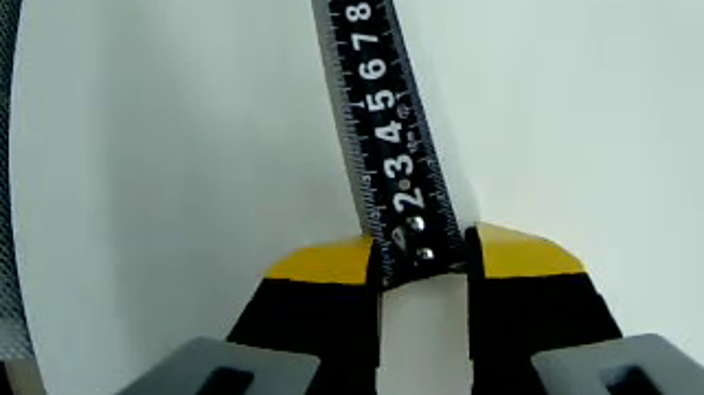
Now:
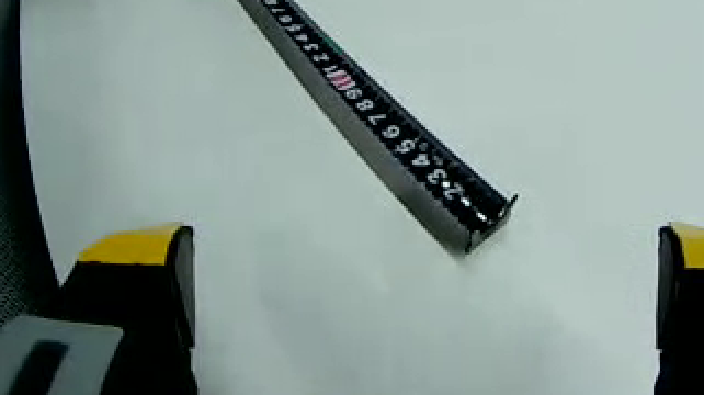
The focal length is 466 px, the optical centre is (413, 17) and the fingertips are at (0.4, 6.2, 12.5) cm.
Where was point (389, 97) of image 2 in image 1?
[392, 12]
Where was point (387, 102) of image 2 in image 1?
[387, 17]
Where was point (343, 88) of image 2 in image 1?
out of view
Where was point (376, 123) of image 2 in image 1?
[357, 44]
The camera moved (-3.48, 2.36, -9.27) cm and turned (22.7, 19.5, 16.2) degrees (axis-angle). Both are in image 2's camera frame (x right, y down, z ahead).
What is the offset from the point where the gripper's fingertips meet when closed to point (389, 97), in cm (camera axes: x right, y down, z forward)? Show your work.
Match in image 1: (392, 12)
Lens distortion: small
With the camera's turn undone = (392, 12) rotated by (-22.7, -19.5, -16.2) degrees = (244, 246)
Disparity in y = 246 - 97 = 149 px
Pixels from centre = 246 - 17 = 229 px
Depth = (focal length * move down - pixels from centre * move ahead) / disparity = (466 * 2.36 - 229 * (-9.27)) / 149 = (1099.76 - (-2122.83)) / 149 = 3222.59 / 149 = 21.6 cm
Right of the camera = (x - centre x) * depth / focal length = (389 - 413) * 21.6 / 466 = -1.1 cm
Down from the camera = (y - centre y) * depth / focal length = (97 - 17) * 21.6 / 466 = 3.7 cm
Offset = (right, down, depth) - fingertips = (-1.1, 3.7, 21.6) - (0.4, 6.2, 12.5) = (-1.5, -2.5, 9.1) cm
Between the fingers? no
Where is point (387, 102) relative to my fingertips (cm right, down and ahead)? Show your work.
Match in image 1: (387, 17)
Lens distortion: small
With the camera's turn undone = (387, 17) rotated by (-22.7, -19.5, -16.2) degrees = (239, 254)
Disparity in y = 254 - 102 = 152 px
Pixels from centre = 254 - 17 = 237 px
Depth = (focal length * move down - pixels from centre * move ahead) / disparity = (466 * 2.36 - 237 * (-9.27)) / 152 = (1099.76 - (-2196.99)) / 152 = 3296.75 / 152 = 21.7 cm
Right of the camera = (x - centre x) * depth / focal length = (387 - 413) * 21.7 / 466 = -1.2 cm
Down from the camera = (y - centre y) * depth / focal length = (102 - 17) * 21.7 / 466 = 4.0 cm
Offset = (right, down, depth) - fingertips = (-1.2, 4.0, 21.7) - (0.4, 6.2, 12.5) = (-1.6, -2.2, 9.2) cm
Between the fingers? no
